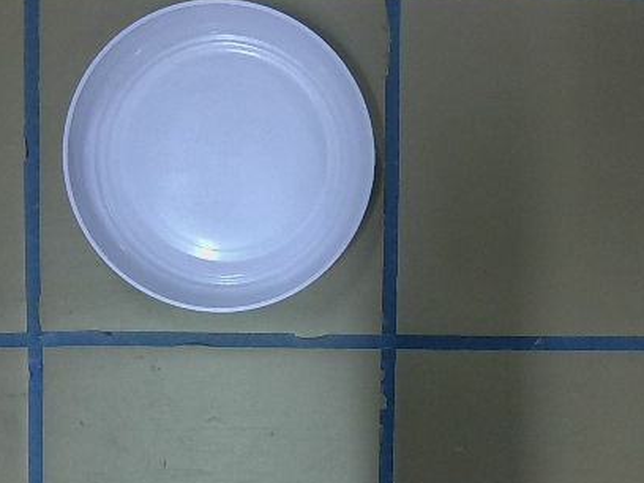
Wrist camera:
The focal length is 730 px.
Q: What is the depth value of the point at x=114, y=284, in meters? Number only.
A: 0.506
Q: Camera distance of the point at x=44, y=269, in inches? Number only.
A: 20.0
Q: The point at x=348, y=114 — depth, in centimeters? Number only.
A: 48.4
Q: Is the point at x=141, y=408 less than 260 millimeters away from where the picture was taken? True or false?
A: False
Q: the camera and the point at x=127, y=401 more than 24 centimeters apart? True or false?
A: True
